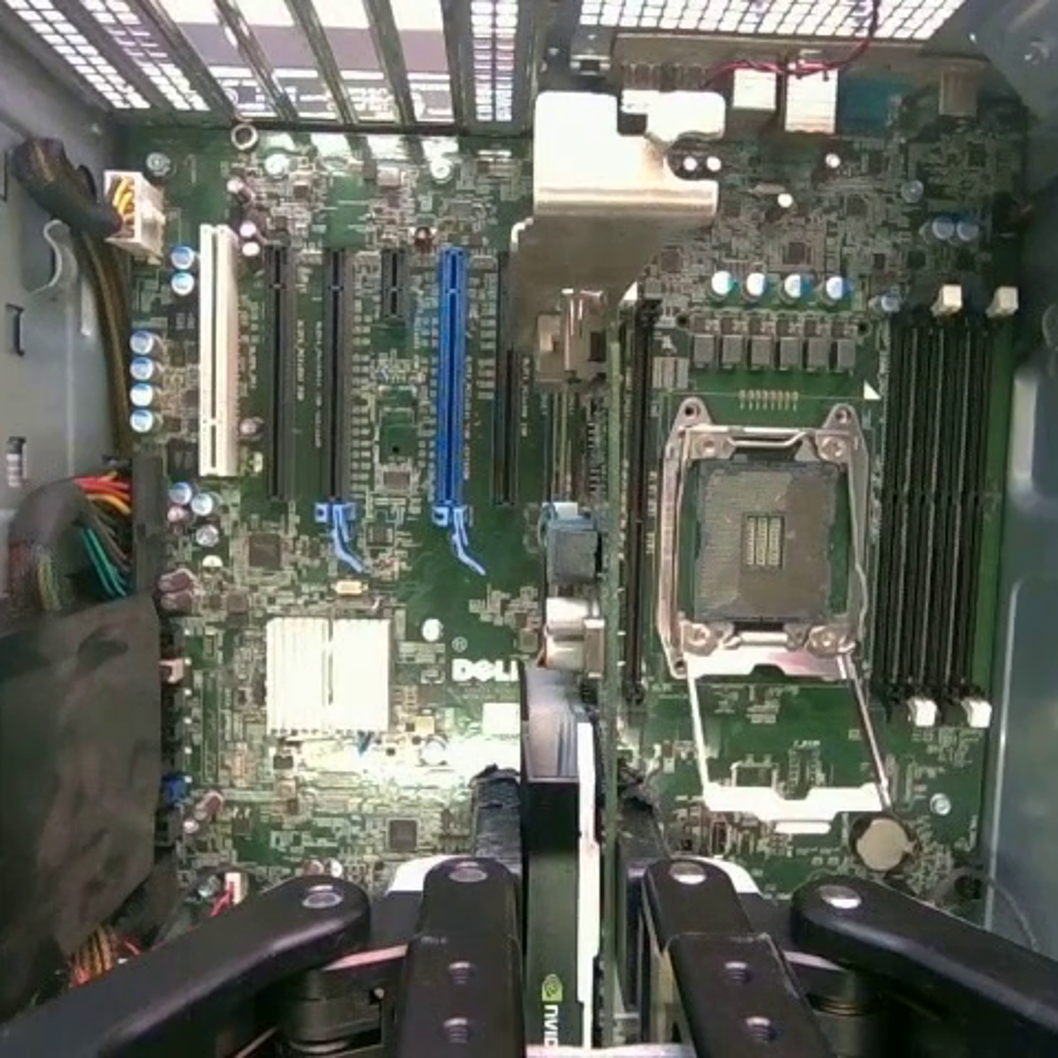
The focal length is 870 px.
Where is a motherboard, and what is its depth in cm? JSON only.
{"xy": [380, 461], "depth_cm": 31.4}
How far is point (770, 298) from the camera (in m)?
0.313
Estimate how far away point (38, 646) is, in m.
0.221
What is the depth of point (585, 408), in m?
0.313
